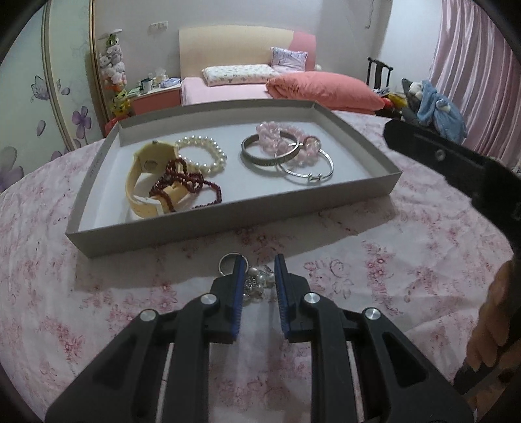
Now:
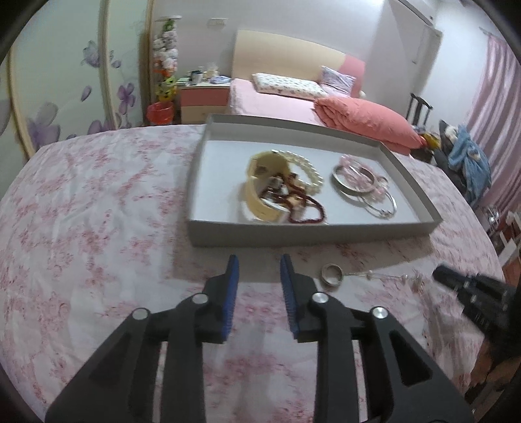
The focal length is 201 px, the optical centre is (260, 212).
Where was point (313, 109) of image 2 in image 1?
[266, 91]
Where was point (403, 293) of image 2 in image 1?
[346, 281]
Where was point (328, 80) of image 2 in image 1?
[279, 60]
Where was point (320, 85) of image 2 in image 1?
[271, 66]
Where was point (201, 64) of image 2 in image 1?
[150, 71]
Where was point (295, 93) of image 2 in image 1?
[246, 79]
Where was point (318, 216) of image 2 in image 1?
[213, 200]
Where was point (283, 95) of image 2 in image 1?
[234, 84]
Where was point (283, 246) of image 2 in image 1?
[166, 244]
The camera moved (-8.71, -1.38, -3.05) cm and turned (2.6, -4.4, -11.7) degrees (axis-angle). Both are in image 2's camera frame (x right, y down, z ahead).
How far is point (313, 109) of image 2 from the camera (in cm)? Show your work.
In image 1: (266, 91)
Lens distortion: too large to triangulate
Depth ≈ 138.0 cm
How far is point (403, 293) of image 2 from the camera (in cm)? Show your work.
In image 1: (346, 281)
Lens distortion: too large to triangulate
Depth ≈ 15.7 cm
